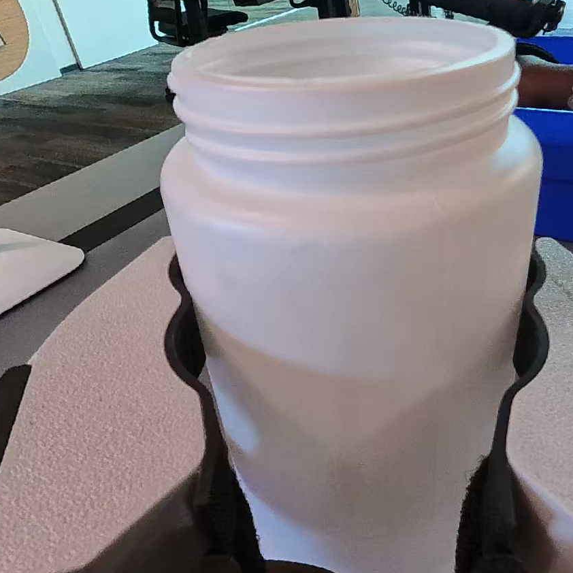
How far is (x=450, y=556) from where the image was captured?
118mm

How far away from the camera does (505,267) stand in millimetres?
87

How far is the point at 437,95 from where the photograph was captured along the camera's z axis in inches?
2.77

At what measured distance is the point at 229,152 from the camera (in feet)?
0.26

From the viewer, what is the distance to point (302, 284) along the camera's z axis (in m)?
0.08

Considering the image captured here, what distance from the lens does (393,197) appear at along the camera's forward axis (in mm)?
76

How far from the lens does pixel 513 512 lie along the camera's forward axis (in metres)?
0.07

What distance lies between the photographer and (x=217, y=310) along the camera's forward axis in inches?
3.79
